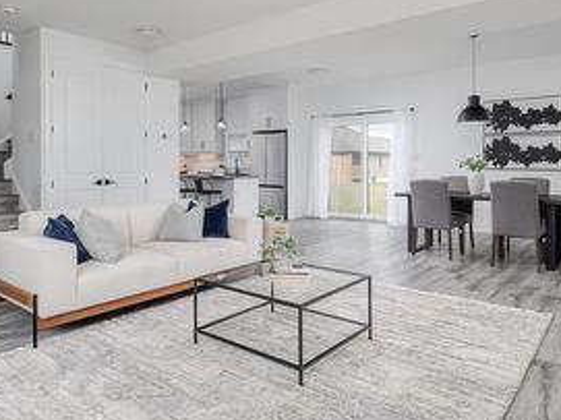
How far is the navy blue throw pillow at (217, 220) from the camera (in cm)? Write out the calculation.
Opposite edges: (221, 200), (220, 237)
Actual size ≈ 37.7 cm
Size in pixels = √((221 − 220)² + (237 − 200)²) = 37 px
Focal length ≈ 430 px
Depth = focal length × actual size ÷ size in pixels = 430 × 37.7 ÷ 37 = 438.1 cm
